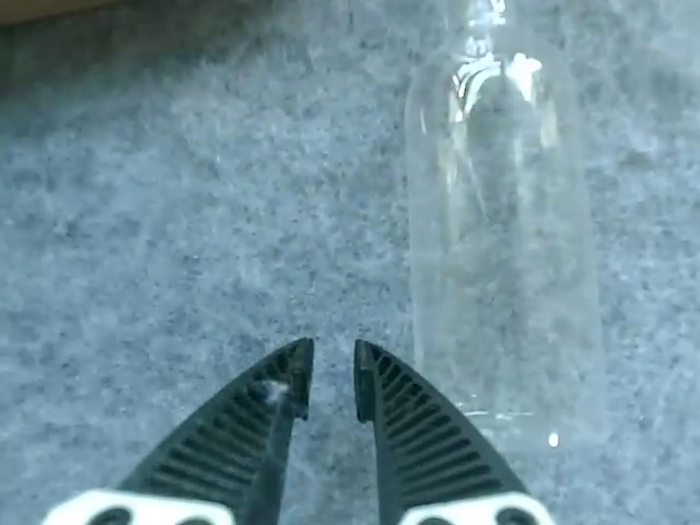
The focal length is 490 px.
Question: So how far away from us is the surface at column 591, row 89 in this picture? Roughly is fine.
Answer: Estimated at 14 centimeters.

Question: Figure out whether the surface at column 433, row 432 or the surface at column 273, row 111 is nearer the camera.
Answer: Going with the surface at column 433, row 432.

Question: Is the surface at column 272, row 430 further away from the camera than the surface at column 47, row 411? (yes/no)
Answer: no

